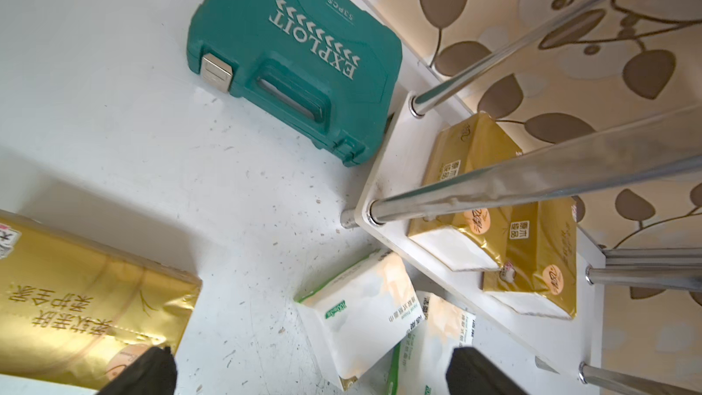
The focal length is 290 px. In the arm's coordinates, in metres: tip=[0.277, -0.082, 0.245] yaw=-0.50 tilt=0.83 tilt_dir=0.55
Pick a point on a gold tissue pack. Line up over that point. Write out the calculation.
Gold tissue pack: pixel (25, 300)
Going straight down, the gripper lands at: (202, 299)
Error right in the image: about -0.118 m
Error up in the image: about 0.011 m
Image right, in the arm's axes = (cos(yaw), sin(yaw)) = (cos(-0.50), sin(-0.50)) = (0.878, -0.479)
Image up, in the arm's axes = (-sin(yaw), cos(yaw)) = (0.479, 0.878)
Move = error right * image right + error up * image up = -0.118 * (0.878, -0.479) + 0.011 * (0.479, 0.878) = (-0.098, 0.066) m
Goal = tip + move = (0.277, -0.082) + (-0.098, 0.066) = (0.179, -0.016) m
Distance to move = sqrt((-0.098)^2 + 0.066^2) = 0.118 m
Lined up before the move (within 0.02 m)? 0.118 >= 0.02, so no
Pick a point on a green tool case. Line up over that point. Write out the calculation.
Green tool case: pixel (283, 44)
Going straight down, the gripper lands at: (202, 299)
Error right in the image: about 0.058 m
Error up in the image: about 0.257 m
Image right, in the arm's axes = (cos(yaw), sin(yaw)) = (cos(-0.50), sin(-0.50)) = (0.878, -0.479)
Image up, in the arm's axes = (-sin(yaw), cos(yaw)) = (0.479, 0.878)
Move = error right * image right + error up * image up = 0.058 * (0.878, -0.479) + 0.257 * (0.479, 0.878) = (0.174, 0.198) m
Goal = tip + move = (0.277, -0.082) + (0.174, 0.198) = (0.451, 0.116) m
Distance to move = sqrt(0.174^2 + 0.198^2) = 0.264 m
Lined up before the move (within 0.02 m)? 0.264 >= 0.02, so no
